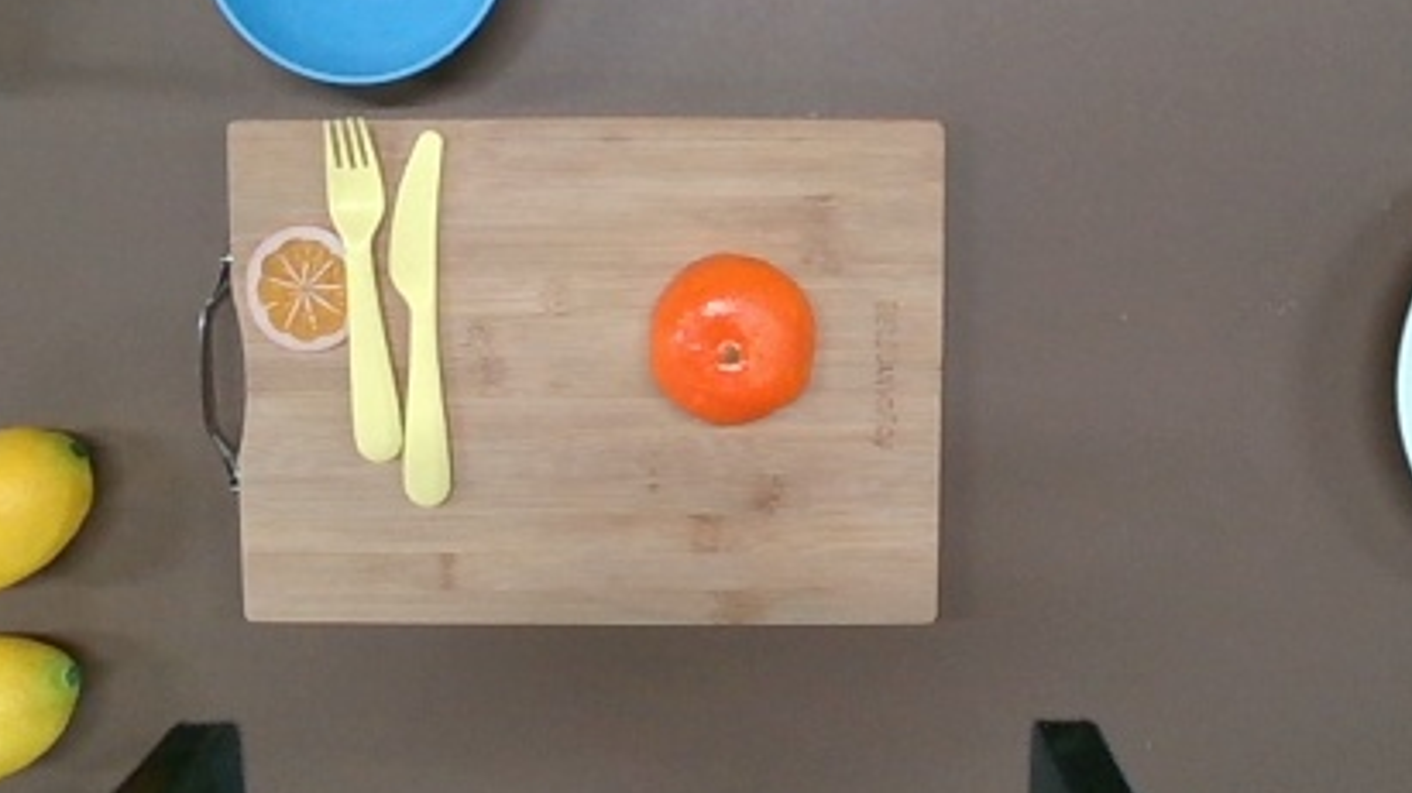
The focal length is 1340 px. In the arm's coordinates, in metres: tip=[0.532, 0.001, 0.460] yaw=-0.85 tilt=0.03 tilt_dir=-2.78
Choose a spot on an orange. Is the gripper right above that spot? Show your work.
Orange: pixel (733, 317)
Going straight down, the gripper lands at: (712, 284)
Gap right in the picture ~ 0.009 m
Gap up in the picture ~ -0.013 m
Picture right, in the arm's axes = (cos(yaw), sin(yaw)) = (cos(-0.85), sin(-0.85)) = (0.660, -0.751)
Picture up, in the arm's axes = (-sin(yaw), cos(yaw)) = (0.751, 0.660)
Move = gap right * picture right + gap up * picture up = 0.009 * (0.660, -0.751) + (-0.013) * (0.751, 0.660) = (-0.004, -0.015) m
Target = tip + move = (0.532, 0.001) + (-0.004, -0.015) = (0.528, -0.014) m
Distance to move = sqrt((-0.004)**2 + (-0.015)**2) = 0.016 m
Lined up (within 0.02 m)? 0.016 < 0.02, so yes
